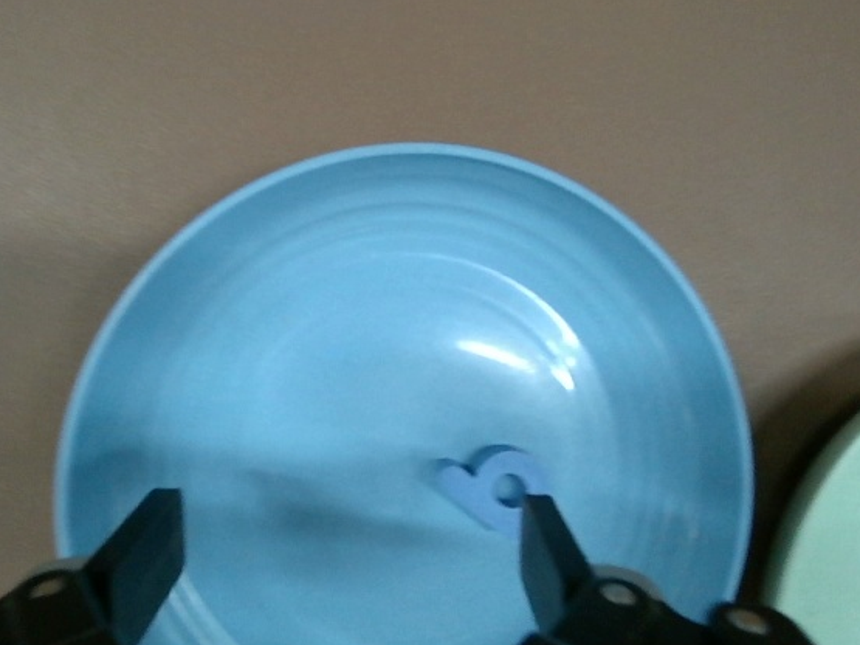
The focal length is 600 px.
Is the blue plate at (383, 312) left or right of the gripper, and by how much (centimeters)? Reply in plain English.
Around 0.8 centimeters right.
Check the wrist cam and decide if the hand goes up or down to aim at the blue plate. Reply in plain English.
The answer is up.
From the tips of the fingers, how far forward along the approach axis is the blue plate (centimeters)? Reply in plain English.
I'd say 3.0 centimeters.
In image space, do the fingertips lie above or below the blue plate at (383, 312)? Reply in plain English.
The fingertips appear below the blue plate at (383, 312) in the image.
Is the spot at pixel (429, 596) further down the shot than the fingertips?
Yes.
